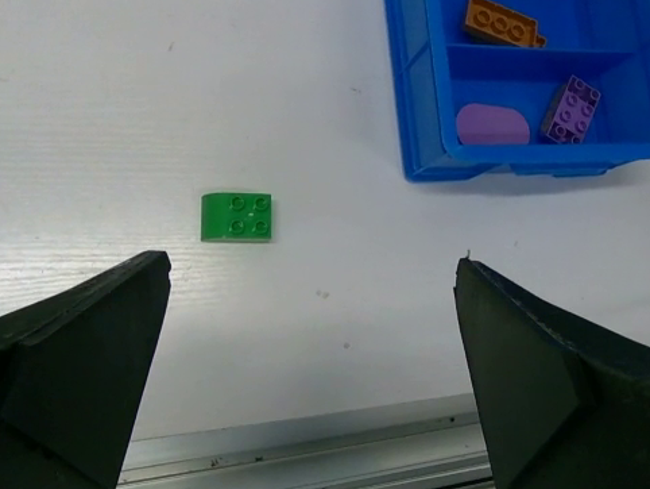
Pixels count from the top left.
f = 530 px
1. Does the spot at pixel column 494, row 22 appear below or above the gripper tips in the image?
Above
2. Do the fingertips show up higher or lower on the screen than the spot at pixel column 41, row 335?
Higher
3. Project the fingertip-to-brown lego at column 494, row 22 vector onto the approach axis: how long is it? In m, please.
About 0.307 m
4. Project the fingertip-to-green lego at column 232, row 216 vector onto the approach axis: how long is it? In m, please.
About 0.142 m
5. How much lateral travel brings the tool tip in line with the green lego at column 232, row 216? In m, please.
0.062 m to the left
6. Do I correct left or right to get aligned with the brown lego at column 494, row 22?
Right
